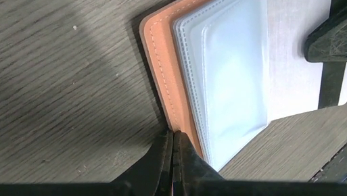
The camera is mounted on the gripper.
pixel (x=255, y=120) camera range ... 6.9in
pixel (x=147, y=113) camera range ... 5.4in
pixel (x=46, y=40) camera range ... 3.9in
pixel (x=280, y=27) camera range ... 5.9in
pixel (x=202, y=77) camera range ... 5.3in
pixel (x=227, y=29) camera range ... 5.3in
